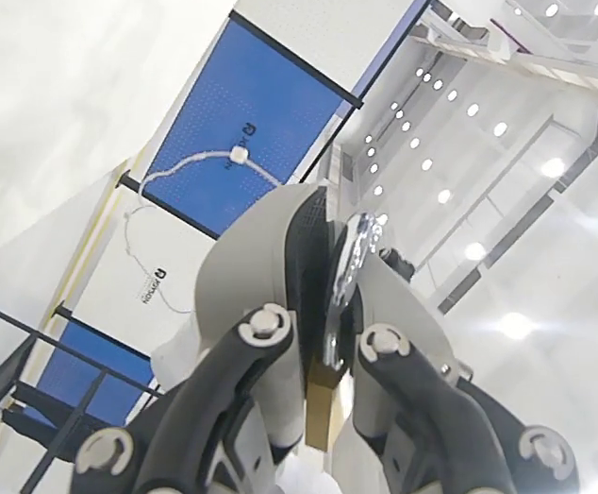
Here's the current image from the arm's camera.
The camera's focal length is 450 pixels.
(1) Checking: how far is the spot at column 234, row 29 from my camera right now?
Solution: 299 cm
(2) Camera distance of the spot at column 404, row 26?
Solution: 281 cm
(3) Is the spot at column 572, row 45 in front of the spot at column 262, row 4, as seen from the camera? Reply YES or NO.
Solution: NO
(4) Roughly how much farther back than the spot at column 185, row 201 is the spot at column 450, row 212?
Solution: 727 cm
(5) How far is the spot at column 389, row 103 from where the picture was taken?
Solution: 1344 cm
